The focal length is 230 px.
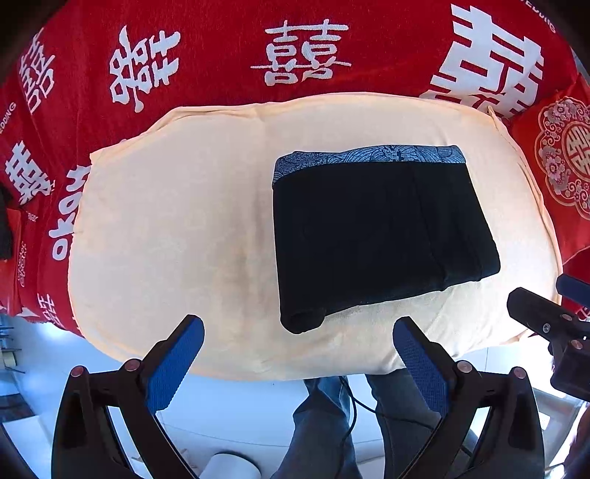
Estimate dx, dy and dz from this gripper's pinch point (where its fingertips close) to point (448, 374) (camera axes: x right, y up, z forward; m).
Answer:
(0.055, -0.010, -0.071)

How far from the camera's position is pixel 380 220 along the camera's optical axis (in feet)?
0.791

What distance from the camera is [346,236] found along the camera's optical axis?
0.241 metres

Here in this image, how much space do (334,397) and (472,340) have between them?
35.5 centimetres

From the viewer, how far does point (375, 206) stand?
0.246 meters

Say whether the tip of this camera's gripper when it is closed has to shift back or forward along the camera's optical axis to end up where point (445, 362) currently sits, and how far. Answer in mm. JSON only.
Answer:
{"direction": "back", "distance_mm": 63}

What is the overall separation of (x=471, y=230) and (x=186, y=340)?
1.013 feet

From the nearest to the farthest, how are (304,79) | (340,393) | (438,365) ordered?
1. (438,365)
2. (304,79)
3. (340,393)

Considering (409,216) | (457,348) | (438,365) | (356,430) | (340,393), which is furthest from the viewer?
(356,430)

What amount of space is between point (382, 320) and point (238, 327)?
206 mm

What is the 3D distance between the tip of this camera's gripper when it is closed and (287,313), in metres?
0.107

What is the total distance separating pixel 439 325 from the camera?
282 millimetres

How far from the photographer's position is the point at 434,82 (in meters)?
0.312

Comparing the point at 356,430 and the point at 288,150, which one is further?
the point at 356,430

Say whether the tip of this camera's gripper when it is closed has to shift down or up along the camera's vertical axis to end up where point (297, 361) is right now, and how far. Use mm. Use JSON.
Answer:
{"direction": "down", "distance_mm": 130}

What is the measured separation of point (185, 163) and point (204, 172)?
53 millimetres

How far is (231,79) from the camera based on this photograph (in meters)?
0.342

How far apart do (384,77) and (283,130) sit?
0.239m

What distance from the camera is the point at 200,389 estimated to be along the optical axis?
0.752 m

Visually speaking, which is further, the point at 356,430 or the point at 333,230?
the point at 356,430

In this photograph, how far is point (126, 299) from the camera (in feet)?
1.048

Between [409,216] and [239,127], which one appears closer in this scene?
[409,216]

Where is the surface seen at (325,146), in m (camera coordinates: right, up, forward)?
(0.048, 0.182, 0.363)

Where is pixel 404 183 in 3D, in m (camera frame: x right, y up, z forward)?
(0.131, 0.082, 0.248)

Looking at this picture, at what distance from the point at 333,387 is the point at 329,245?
1.654 ft

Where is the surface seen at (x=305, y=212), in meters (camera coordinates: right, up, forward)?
(0.009, 0.044, 0.256)

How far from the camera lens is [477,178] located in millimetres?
311
